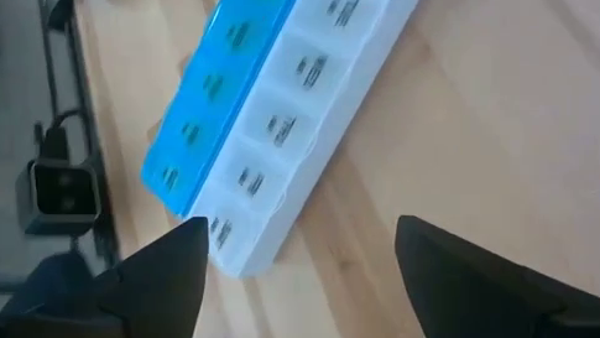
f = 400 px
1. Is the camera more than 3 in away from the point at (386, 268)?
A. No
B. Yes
B
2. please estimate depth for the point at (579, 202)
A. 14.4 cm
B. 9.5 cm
A
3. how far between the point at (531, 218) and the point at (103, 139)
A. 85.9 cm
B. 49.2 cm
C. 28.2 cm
C
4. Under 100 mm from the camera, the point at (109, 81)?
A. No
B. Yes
A
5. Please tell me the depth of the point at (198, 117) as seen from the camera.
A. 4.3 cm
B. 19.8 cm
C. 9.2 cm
B
